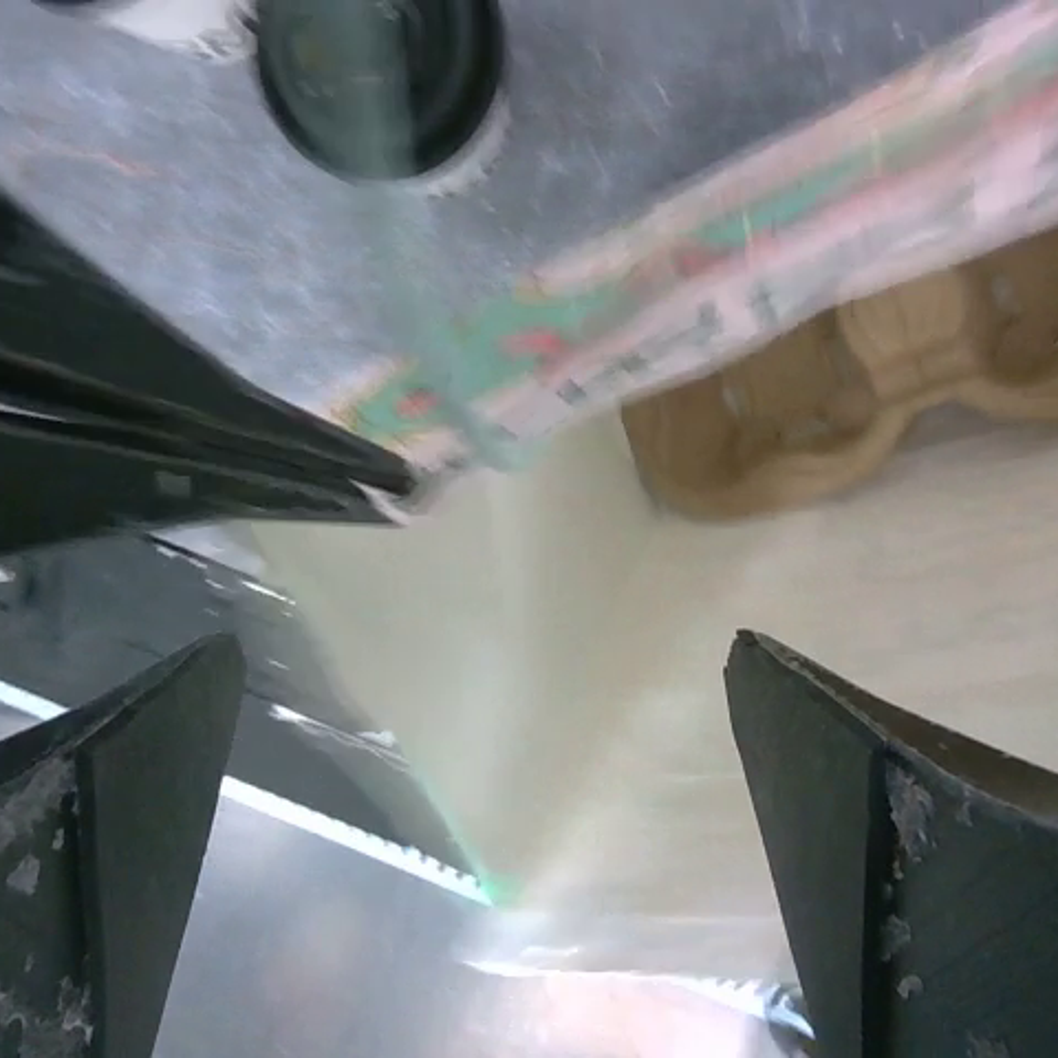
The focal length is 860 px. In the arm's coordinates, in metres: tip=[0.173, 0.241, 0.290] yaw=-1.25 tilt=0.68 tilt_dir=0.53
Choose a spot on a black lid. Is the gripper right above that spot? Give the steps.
Black lid: at (378, 87)
Where the gripper would land: (581, 460)
Gap right in the picture ~ -0.063 m
Gap up in the picture ~ 0.140 m
Picture right, in the arm's axes = (cos(yaw), sin(yaw)) = (cos(-1.25), sin(-1.25)) = (0.315, -0.949)
Picture up, in the arm's axes = (-sin(yaw), cos(yaw)) = (0.949, 0.315)
Move = gap right * picture right + gap up * picture up = -0.063 * (0.315, -0.949) + 0.140 * (0.949, 0.315) = (0.113, 0.104) m
Target = tip + move = (0.173, 0.241) + (0.113, 0.104) = (0.286, 0.345) m
Distance to move = sqrt(0.113**2 + 0.104**2) = 0.154 m
Lined up (within 0.02 m)? 0.154 >= 0.02, so no
